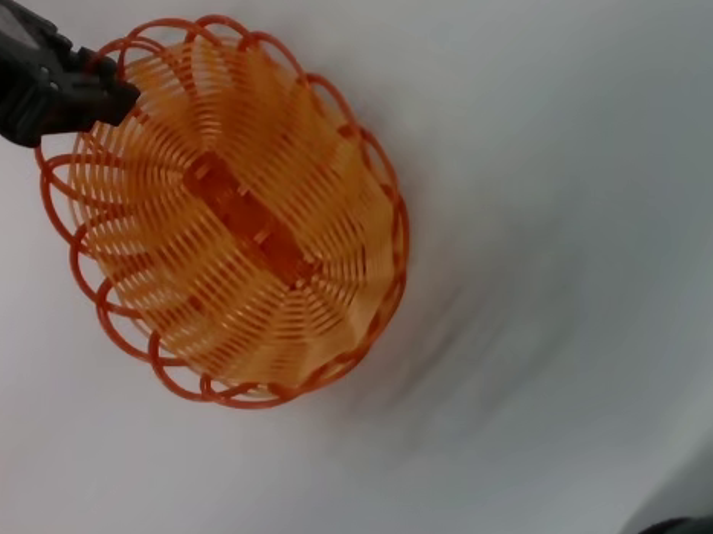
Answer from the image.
<question>From this vantage point, how far off is the spot at [385, 260] in millimetres? Answer in JSON.</question>
<answer>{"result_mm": 347}</answer>
<question>Depth to the spot at [135, 498], please. Give it in millimetres. Answer in JSON.</question>
<answer>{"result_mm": 372}</answer>
<question>From this vantage point, how far off is the spot at [241, 400] in millimetres? Answer in JSON.</question>
<answer>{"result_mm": 359}</answer>
<question>For this image, determine the depth of the spot at [263, 443]. Give it in millimetres. Answer in JSON.</question>
<answer>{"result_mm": 364}</answer>
<question>Between the spot at [240, 334] and the spot at [515, 484], what's the distance in millimetres? Answer in JSON.</question>
<answer>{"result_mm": 113}</answer>
<question>I'd like the distance from the camera to the spot at [515, 484]. Give it in millimetres. Answer in JSON.</question>
<answer>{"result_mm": 347}</answer>
